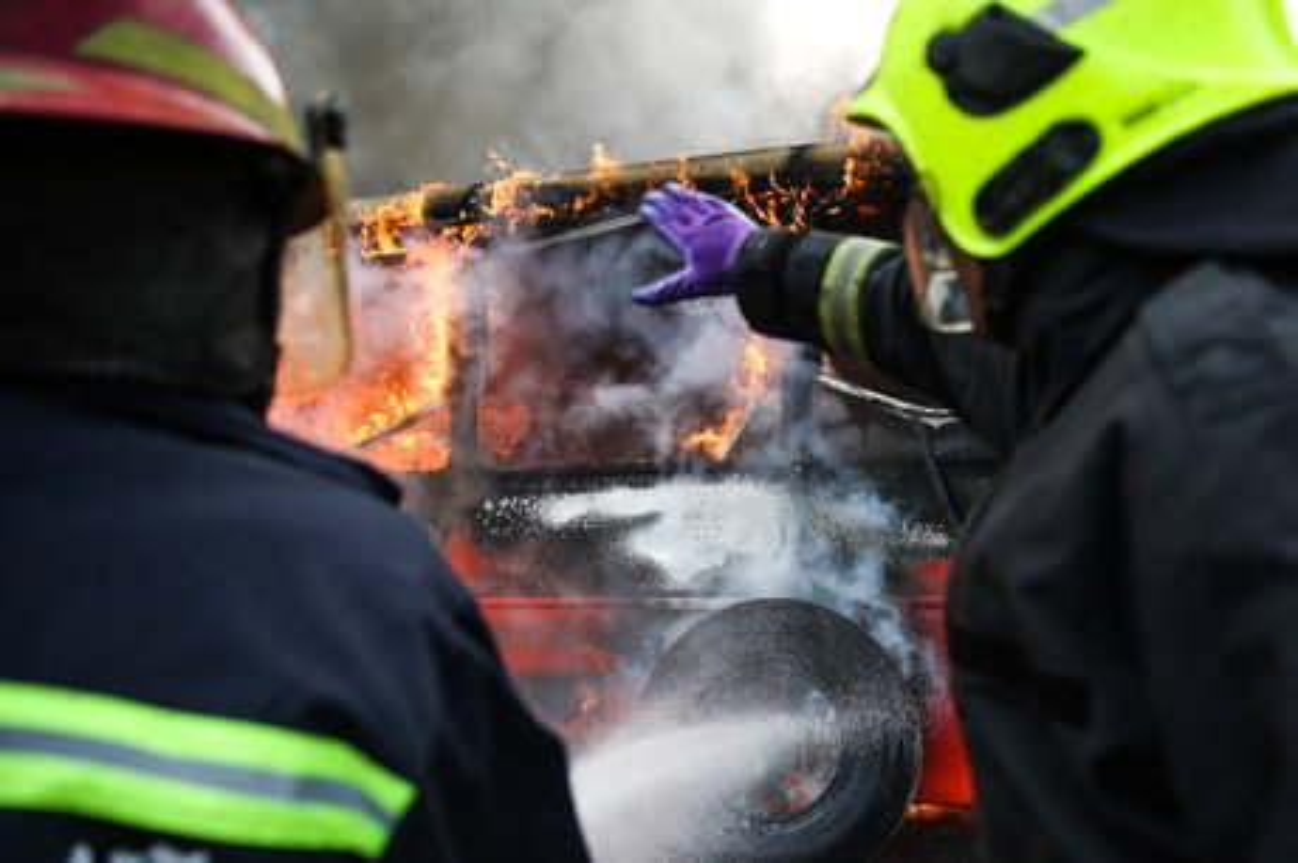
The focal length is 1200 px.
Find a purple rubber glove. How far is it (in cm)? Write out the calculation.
Pixel: (692, 243)
Endpoints: (689, 297), (698, 193)
Span in pixels = √((698 - 689)² + (297 - 193)²) = 104 px
Physical span ≈ 14.8 cm
Distance from the camera = focal length × physical span / span in pixels = 1200 × 14.8 / 104 = 170.8 cm
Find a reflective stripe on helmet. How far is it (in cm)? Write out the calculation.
Pixel: (187, 69)
Endpoints: (100, 29), (294, 125)
Span in pixels = √((294 - 100)² + (125 - 29)²) = 216 px
Physical span ≈ 16.4 cm
Distance from the camera = focal length × physical span / span in pixels = 1200 × 16.4 / 216 = 91.1 cm
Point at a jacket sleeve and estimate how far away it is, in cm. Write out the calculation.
Pixel: (876, 322)
Endpoints: (743, 246), (1025, 413)
Span in pixels = √((1025 - 743)² + (413 - 246)²) = 328 px
Physical span ≈ 40.7 cm
Distance from the camera = focal length × physical span / span in pixels = 1200 × 40.7 / 328 = 148.9 cm
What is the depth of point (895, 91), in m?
1.178
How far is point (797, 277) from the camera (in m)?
1.546
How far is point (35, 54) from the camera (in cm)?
84.4
